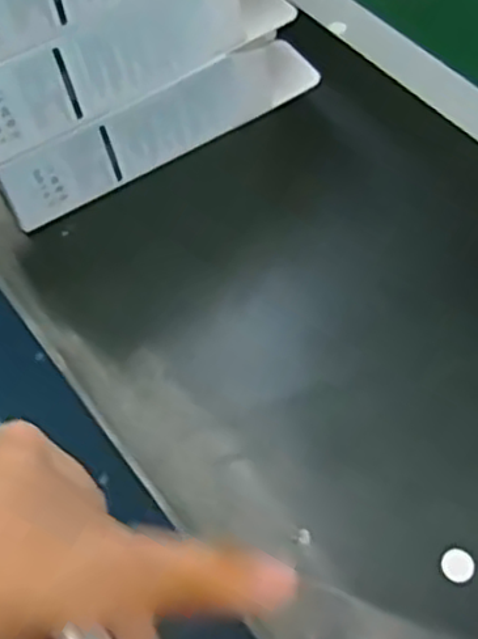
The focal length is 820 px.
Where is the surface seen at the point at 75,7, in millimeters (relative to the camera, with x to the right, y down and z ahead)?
(-89, -170, 441)

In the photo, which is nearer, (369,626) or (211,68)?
(369,626)

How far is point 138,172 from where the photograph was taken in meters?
0.54

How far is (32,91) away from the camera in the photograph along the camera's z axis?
45.8 cm

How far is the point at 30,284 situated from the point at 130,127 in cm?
11.8

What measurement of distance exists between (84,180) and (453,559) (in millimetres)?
315

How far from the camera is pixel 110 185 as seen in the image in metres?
0.54

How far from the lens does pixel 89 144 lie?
507 millimetres

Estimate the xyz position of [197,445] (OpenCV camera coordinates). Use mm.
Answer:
(-23, 69, 451)

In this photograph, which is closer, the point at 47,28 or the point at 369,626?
the point at 369,626

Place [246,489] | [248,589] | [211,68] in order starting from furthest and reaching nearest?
[211,68]
[246,489]
[248,589]

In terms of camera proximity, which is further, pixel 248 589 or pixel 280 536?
pixel 280 536

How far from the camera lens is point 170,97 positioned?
51.4 centimetres

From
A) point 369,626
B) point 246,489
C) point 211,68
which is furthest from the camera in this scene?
point 211,68

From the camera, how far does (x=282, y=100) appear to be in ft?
1.88

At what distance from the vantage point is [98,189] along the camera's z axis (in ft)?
1.75

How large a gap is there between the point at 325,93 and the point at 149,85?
0.14m

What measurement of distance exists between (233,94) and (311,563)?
1.010 ft

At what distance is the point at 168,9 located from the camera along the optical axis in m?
0.48

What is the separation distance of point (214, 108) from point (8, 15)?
159 millimetres

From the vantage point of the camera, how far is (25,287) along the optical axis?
1.726 ft

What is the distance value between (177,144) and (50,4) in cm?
13.4

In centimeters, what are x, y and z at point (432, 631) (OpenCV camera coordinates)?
(9.1, 14.7, 38.9)
